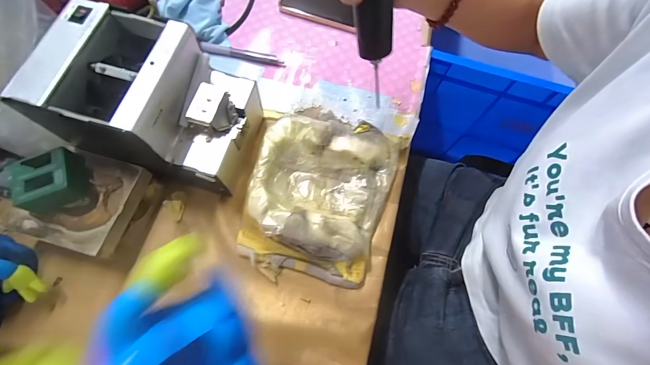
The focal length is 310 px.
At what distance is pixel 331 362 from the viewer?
13.29 inches

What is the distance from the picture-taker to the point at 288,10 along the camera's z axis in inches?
19.54

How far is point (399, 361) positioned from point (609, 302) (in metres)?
0.281

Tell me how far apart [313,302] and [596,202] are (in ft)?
0.898

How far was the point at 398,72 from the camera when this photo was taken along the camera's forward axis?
467 mm

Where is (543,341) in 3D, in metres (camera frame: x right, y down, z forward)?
(0.159, 0.116, 0.226)

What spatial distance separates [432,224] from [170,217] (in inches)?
14.40

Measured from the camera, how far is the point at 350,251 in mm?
344

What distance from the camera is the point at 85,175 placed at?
33.2cm

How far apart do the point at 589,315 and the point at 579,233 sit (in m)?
0.059

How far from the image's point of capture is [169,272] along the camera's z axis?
0.170m

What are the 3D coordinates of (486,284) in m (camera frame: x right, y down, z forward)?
(0.194, 0.122, 0.372)

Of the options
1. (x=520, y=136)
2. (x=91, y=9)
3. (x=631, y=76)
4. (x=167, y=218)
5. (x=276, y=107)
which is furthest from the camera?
(x=520, y=136)

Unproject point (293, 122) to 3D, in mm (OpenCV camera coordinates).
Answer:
(-38, -73, 373)

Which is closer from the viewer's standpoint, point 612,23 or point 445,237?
point 612,23

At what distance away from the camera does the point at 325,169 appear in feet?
1.273

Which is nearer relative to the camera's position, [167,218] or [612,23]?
[612,23]

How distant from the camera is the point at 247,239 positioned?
0.363 metres

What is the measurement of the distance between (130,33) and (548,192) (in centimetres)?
43.3

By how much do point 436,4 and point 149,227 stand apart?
1.322ft

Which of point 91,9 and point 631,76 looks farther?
point 91,9

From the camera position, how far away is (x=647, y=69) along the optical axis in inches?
7.83

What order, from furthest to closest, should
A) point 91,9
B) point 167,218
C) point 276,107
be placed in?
point 276,107 > point 167,218 > point 91,9
